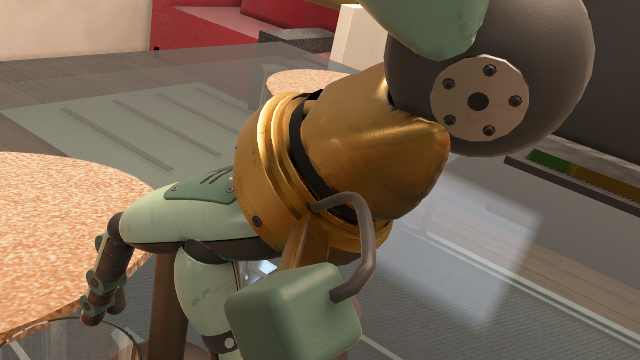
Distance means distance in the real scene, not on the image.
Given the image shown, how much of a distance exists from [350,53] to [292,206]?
1.712 m

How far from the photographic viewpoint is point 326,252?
0.497 feet

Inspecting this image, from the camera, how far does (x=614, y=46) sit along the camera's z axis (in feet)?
8.133

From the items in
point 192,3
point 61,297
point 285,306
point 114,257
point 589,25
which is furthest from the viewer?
point 192,3

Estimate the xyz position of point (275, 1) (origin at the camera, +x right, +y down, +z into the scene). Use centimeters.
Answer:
(-30.9, -124.0, 364.7)

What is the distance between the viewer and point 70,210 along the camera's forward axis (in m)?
0.493

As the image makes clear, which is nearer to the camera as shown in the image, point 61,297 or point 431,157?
point 431,157

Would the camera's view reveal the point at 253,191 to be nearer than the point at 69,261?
Yes

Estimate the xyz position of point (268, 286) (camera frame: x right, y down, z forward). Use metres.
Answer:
(-0.010, 0.021, 0.105)

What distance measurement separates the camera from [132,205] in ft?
0.734

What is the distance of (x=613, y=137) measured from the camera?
2.599 metres

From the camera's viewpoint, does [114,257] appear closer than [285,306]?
No

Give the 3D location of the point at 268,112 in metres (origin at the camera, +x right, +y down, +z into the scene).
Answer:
(-0.018, -0.023, 0.179)

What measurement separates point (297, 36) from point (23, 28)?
165.6 cm

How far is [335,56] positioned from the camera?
1.795 m

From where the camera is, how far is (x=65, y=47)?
343.2cm

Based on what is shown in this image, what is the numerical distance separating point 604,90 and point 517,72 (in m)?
2.791

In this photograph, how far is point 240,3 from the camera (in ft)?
13.756

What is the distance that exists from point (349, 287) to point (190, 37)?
3.749m

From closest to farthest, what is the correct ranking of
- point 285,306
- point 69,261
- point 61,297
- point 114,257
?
point 285,306 < point 114,257 < point 61,297 < point 69,261

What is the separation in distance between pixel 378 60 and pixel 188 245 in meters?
1.895

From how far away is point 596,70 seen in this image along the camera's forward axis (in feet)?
8.334
